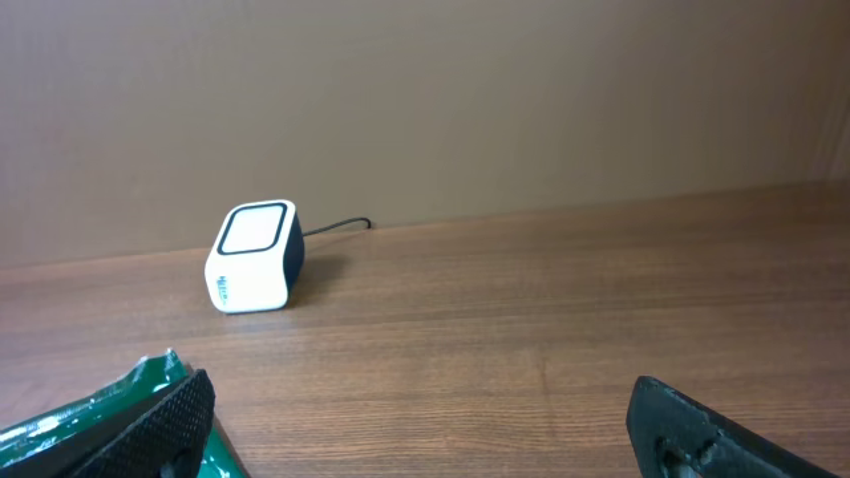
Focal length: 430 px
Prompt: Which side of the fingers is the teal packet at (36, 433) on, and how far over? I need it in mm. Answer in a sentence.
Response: The left/right displacement of the teal packet at (36, 433) relative to the tool tip is 302 mm to the left.

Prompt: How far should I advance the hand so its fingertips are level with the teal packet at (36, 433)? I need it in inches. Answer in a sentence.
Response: Projected onto the approach axis, the distance from the fingertips to the teal packet at (36, 433) comes to 7 in.

